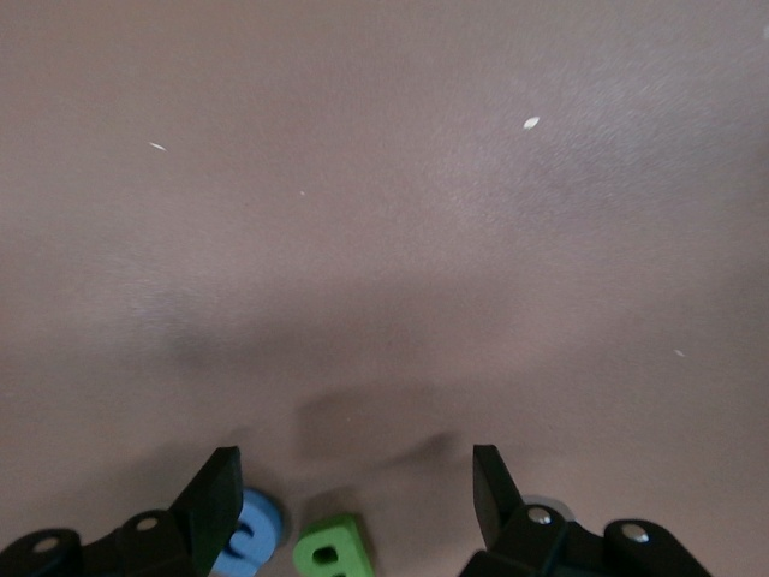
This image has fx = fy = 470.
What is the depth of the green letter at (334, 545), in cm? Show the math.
Physical size ~ 2.6 cm
Endpoints: (294, 545), (364, 545)
Size in the image = 364 - 294 = 70 px
Distance from the camera = focal length * physical size / size in the image = 470 * 2.6 / 70 = 17.5 cm
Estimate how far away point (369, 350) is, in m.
0.17
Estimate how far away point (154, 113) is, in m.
0.17
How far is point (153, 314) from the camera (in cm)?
17.4
